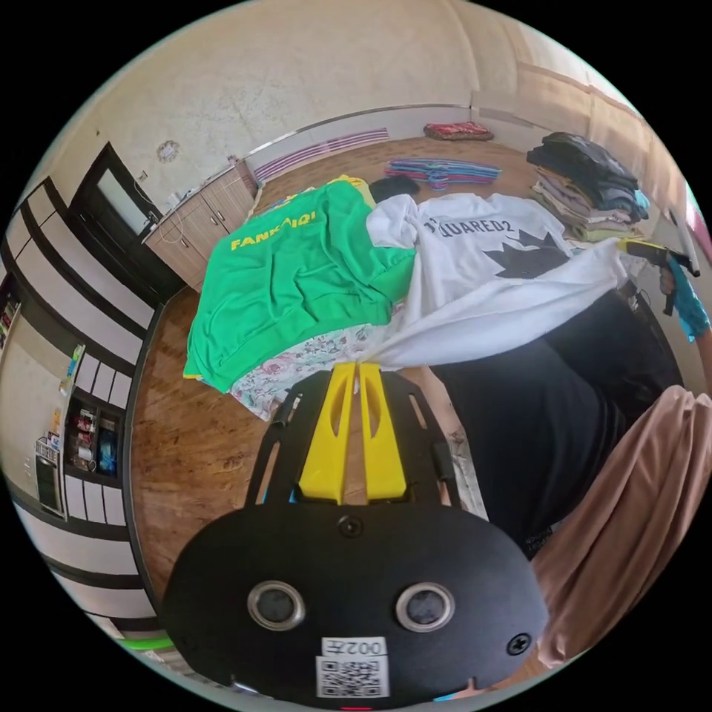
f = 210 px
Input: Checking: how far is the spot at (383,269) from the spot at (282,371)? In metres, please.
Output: 0.467
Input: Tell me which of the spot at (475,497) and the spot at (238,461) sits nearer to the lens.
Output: spot at (475,497)
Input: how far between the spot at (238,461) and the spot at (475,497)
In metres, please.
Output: 1.376
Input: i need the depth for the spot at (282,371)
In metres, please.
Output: 0.683
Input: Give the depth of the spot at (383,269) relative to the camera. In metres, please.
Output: 0.445
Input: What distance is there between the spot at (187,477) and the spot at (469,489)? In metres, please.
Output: 1.926
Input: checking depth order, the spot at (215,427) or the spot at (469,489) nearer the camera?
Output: spot at (469,489)
